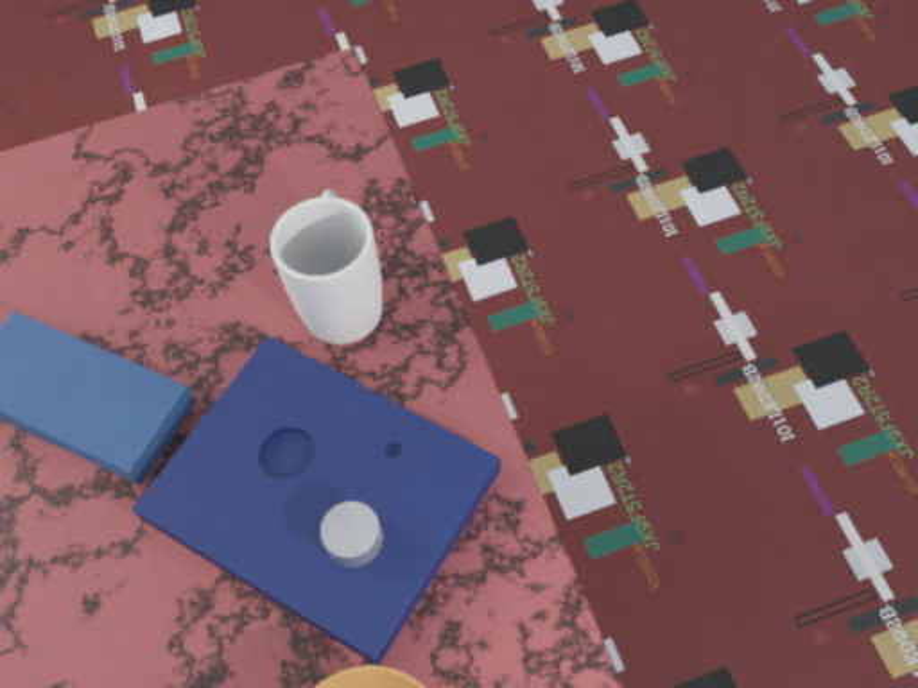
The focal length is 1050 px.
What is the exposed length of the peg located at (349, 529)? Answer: Around 2.1 cm.
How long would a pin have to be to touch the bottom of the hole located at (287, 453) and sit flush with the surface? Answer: Around 0.7 cm.
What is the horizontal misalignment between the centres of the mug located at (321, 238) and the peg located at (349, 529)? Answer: Around 20.6 cm.
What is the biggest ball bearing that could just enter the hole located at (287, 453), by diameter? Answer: Around 4.2 cm.
